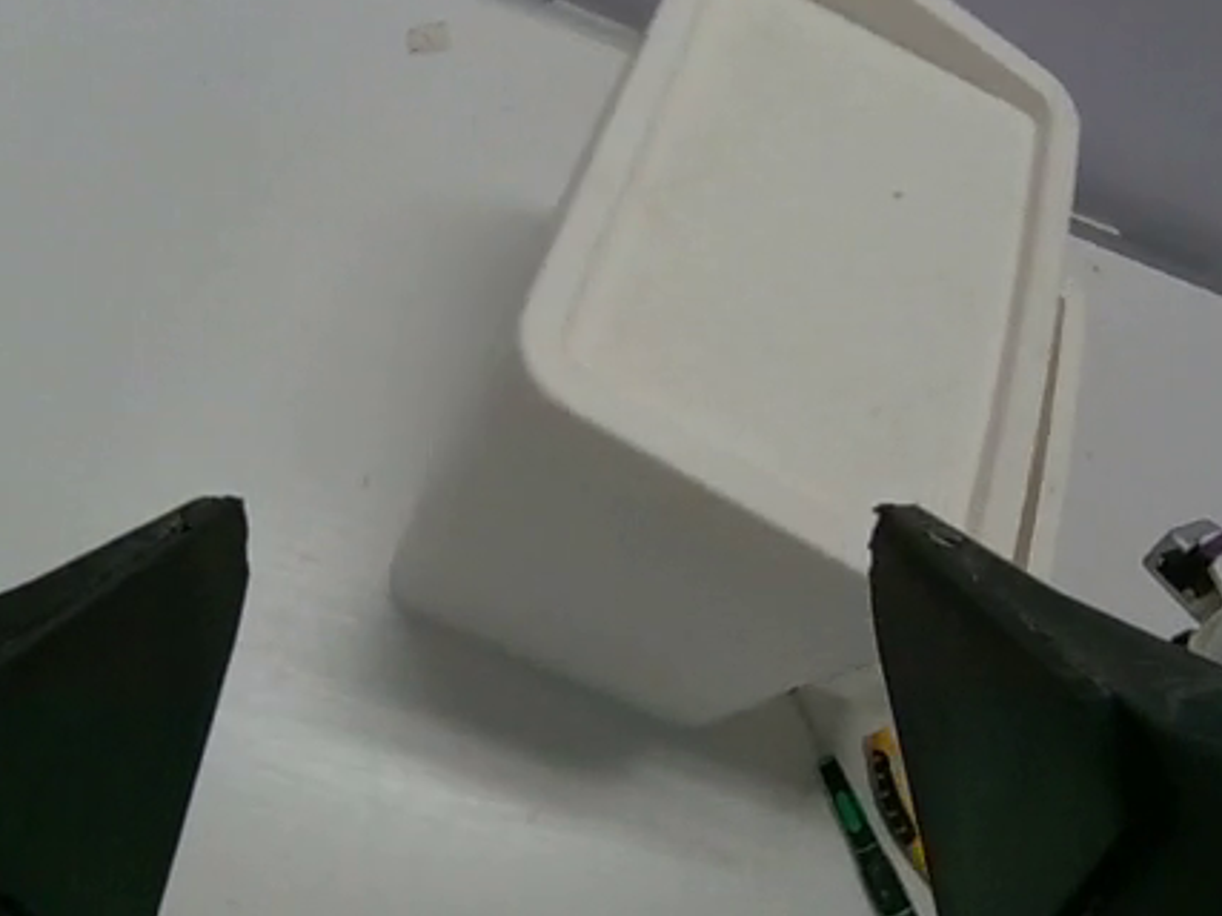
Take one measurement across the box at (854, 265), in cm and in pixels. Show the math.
Physical size: about 35.9 cm
Endpoints: (643, 707), (972, 21)
Size in pixels = sqrt((972 - 643)^2 + (707 - 21)^2) = 761 px
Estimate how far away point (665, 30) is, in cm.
41.3
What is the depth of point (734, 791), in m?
0.59
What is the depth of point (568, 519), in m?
0.42
